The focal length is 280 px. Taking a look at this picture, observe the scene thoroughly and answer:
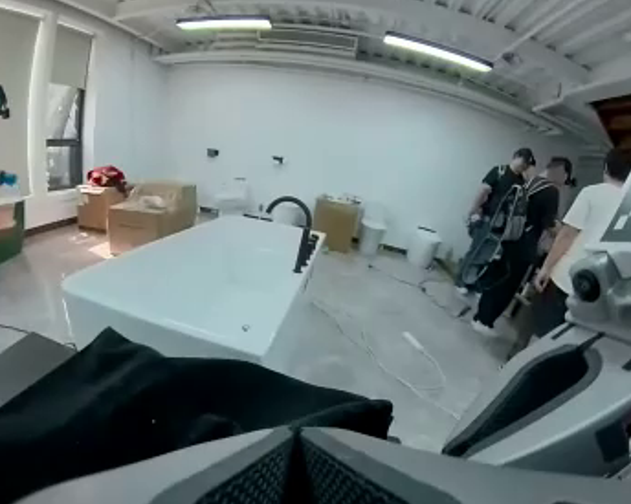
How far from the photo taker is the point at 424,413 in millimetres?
1246

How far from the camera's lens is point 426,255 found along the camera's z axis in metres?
4.012

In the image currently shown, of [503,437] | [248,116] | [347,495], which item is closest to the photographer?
[347,495]

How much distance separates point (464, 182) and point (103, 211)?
4.976 meters

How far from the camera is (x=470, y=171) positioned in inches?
159.34

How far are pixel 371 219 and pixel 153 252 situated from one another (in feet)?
11.849

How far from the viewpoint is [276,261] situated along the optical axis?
1.304 m

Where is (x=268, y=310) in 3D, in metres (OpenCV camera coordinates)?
(-0.146, 0.182, 0.842)

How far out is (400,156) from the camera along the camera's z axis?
13.514 feet

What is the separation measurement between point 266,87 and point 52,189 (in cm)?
343.3

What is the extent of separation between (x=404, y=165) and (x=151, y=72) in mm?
4296

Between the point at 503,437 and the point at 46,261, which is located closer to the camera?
the point at 503,437

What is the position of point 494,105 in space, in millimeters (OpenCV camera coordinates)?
(2595, -2204, 3568)

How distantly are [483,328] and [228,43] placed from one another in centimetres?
496.1

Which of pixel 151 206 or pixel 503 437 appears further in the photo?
pixel 151 206

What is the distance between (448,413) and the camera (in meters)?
1.257

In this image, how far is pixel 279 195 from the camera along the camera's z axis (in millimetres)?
4432

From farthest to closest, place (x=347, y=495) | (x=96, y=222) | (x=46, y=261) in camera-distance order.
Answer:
(x=96, y=222) → (x=46, y=261) → (x=347, y=495)

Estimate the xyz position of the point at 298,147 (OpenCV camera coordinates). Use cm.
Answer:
(-25.5, -162.4, 423.8)

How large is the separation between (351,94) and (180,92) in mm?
2772

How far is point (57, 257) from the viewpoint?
2.066 m

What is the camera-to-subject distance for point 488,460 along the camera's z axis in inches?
3.26
